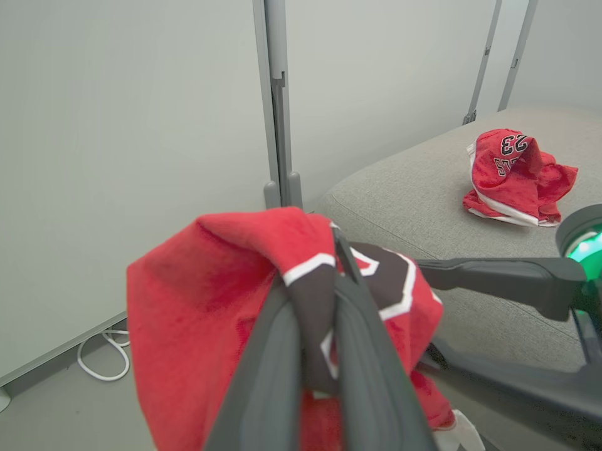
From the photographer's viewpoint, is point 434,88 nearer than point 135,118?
No

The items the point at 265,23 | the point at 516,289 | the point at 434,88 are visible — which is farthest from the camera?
the point at 434,88

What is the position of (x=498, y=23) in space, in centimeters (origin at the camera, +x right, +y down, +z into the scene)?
(79.9, -82.1, 112.2)

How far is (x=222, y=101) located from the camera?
2.084ft

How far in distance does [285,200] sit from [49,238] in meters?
0.525

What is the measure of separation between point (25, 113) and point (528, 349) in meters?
0.737

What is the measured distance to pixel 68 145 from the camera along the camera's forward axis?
1.657 ft

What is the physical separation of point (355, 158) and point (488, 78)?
2.734ft

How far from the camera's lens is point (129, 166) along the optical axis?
580 mm

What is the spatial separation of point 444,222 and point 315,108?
0.504m

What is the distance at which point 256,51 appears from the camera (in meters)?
0.633

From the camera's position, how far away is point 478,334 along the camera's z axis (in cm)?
36.4

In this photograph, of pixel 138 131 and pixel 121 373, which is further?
pixel 121 373

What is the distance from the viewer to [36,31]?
420 mm

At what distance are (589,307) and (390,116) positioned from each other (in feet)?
3.310

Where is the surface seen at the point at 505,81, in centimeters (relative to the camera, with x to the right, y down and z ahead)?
(87.8, -62.4, 121.1)

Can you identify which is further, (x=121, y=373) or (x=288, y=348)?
(x=121, y=373)

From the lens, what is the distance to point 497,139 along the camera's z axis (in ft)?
1.291

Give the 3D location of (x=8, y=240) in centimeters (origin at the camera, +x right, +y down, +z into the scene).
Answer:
(-47.2, 2.4, 51.0)

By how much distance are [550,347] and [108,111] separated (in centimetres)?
70.7

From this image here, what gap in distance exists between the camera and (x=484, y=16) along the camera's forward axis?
1102 millimetres

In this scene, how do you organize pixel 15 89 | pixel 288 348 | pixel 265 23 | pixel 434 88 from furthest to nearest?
1. pixel 434 88
2. pixel 265 23
3. pixel 15 89
4. pixel 288 348

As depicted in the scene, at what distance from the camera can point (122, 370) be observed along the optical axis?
0.680 m
